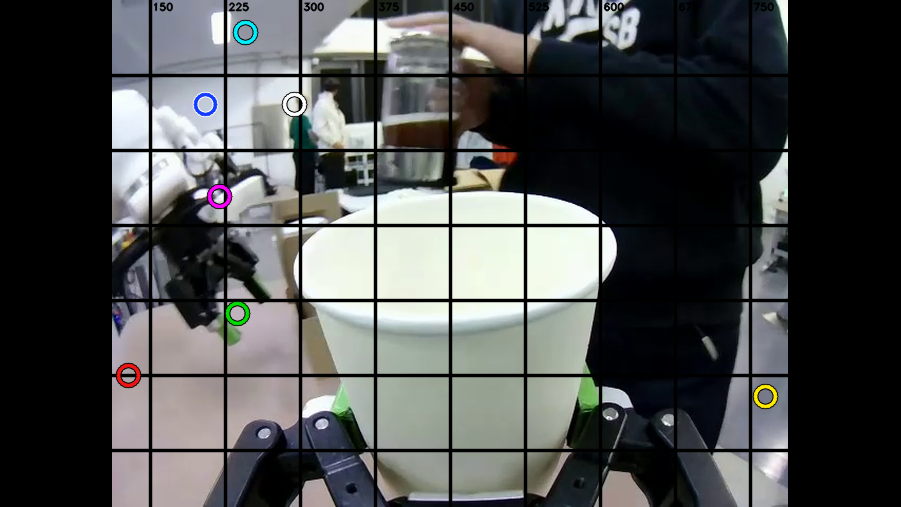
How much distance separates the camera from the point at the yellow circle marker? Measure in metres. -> 1.43
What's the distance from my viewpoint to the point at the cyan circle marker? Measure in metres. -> 3.66
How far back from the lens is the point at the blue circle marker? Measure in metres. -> 4.72
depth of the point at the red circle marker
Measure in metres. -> 0.44
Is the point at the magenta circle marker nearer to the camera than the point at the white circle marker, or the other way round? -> point at the magenta circle marker
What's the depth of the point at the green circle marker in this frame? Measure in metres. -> 0.65
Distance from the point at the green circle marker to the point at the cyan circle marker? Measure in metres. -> 4.70
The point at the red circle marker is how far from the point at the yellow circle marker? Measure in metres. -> 2.43
